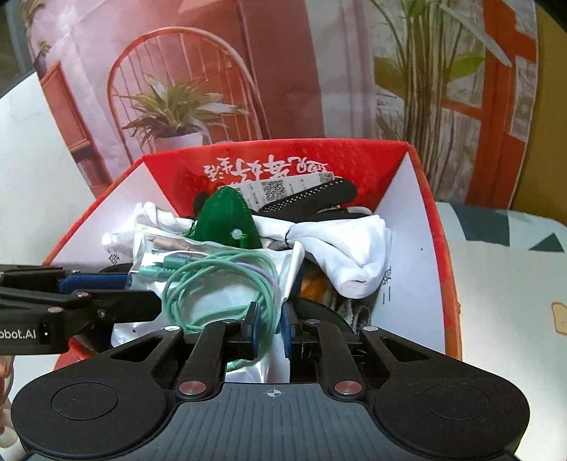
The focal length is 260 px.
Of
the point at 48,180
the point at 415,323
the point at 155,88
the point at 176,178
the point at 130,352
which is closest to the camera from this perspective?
the point at 130,352

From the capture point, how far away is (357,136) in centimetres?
43.4

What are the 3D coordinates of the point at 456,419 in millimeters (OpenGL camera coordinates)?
(40, -37, -37)

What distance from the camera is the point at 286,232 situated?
0.692ft

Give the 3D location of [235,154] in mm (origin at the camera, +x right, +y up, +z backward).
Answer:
(-37, 95, -261)

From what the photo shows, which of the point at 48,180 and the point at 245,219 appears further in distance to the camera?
the point at 48,180

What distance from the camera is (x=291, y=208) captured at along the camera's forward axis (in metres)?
0.237

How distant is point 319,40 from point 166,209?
1.159 ft

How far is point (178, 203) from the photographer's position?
33.4cm

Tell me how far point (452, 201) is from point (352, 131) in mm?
241

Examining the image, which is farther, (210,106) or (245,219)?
(210,106)

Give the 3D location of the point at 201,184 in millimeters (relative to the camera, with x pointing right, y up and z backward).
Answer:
(-83, 73, -301)

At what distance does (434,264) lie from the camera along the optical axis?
121 mm

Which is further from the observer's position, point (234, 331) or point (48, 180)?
point (48, 180)

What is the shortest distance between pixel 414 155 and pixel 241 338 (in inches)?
7.78

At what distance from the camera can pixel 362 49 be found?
1.028 ft

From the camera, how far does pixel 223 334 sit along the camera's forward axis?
3.32 inches

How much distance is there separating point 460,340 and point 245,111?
1.643 ft

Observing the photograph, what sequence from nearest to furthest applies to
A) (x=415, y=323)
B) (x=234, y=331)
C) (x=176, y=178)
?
(x=234, y=331)
(x=415, y=323)
(x=176, y=178)

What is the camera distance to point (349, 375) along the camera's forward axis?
0.060 metres

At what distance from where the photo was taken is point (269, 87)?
1.360 feet

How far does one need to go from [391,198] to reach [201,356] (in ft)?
0.683

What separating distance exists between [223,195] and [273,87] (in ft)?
1.039
